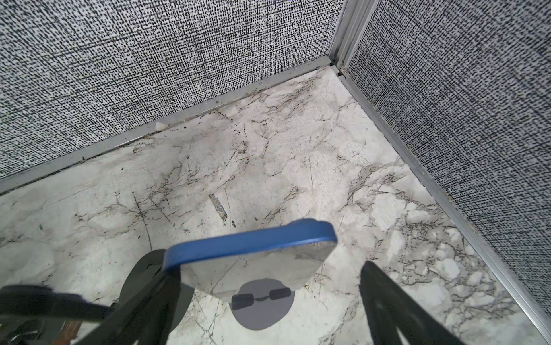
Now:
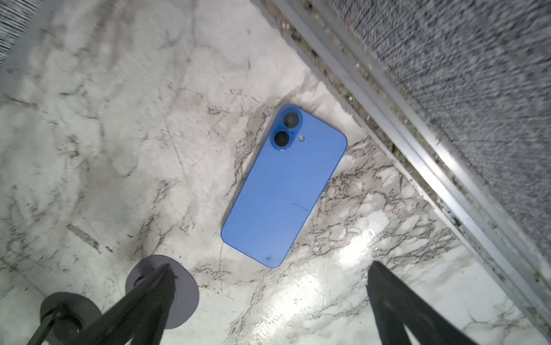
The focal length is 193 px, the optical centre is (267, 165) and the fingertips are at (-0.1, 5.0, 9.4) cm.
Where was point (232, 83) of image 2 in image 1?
[354, 148]
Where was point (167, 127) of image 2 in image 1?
[309, 157]
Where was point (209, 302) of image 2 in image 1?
[304, 306]
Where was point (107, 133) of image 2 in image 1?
[269, 148]
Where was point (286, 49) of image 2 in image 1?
[386, 142]
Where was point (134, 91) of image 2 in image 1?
[295, 133]
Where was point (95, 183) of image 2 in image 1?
[246, 173]
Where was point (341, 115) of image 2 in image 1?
[418, 185]
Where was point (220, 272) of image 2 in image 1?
[321, 276]
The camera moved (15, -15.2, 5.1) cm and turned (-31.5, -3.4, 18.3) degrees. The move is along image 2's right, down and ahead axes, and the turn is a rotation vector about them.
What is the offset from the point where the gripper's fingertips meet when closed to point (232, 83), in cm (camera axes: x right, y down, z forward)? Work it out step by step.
Match in image 1: (354, 148)
Lens distortion: small
Without the rotation = (354, 148) rotated by (31.5, 3.4, -18.3) degrees = (363, -22)
Parallax in x = 363 - 232 = 131 px
Pixels from centre = 363 - 267 = 96 px
Depth = (focal length · move right - pixels from centre · move ahead) / parallax = (193 · 15 - 96 · 5.1) / 131 = (2895 - 489.6) / 131 = 2405.4 / 131 = 18.4 cm
Right of the camera ≈ -3.3 cm
Down from the camera ≈ -7.3 cm
From the fingertips = (right, down, depth) - fingertips = (-3.3, -7.3, 18.4) - (-0.1, 5.0, 9.4) = (-3.2, -12.3, 9.0) cm
Is that point where the fingertips would close? no
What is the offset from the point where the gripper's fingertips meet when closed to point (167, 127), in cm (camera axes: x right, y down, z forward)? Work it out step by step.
Match in image 1: (309, 157)
Lens distortion: small
Without the rotation = (309, 157) rotated by (31.5, 3.4, -18.3) degrees = (307, 16)
Parallax in x = 307 - 167 = 140 px
Pixels from centre = 307 - 267 = 40 px
Depth = (focal length · move right - pixels from centre · move ahead) / parallax = (193 · 15 - 40 · 5.1) / 140 = (2895 - 204) / 140 = 2691 / 140 = 19.2 cm
Right of the camera ≈ -9.9 cm
Down from the camera ≈ -3.6 cm
From the fingertips = (right, down, depth) - fingertips = (-9.9, -3.6, 19.2) - (-0.1, 5.0, 9.4) = (-9.8, -8.6, 9.8) cm
Is that point where the fingertips would close? no
